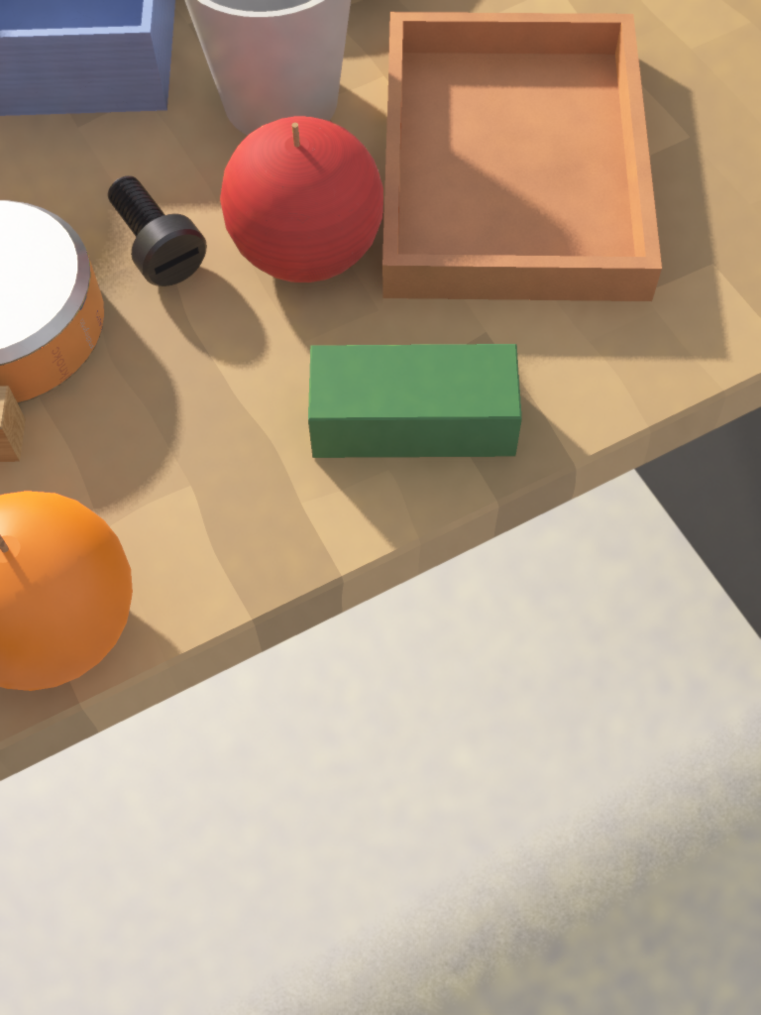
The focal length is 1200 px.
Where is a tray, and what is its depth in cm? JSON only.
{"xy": [517, 160], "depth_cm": 54.1}
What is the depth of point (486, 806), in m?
1.167
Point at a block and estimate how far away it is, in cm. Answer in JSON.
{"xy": [414, 400], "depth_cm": 44.9}
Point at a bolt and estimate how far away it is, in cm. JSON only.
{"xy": [158, 235], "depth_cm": 48.8}
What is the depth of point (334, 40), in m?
0.511
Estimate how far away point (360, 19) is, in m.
0.592
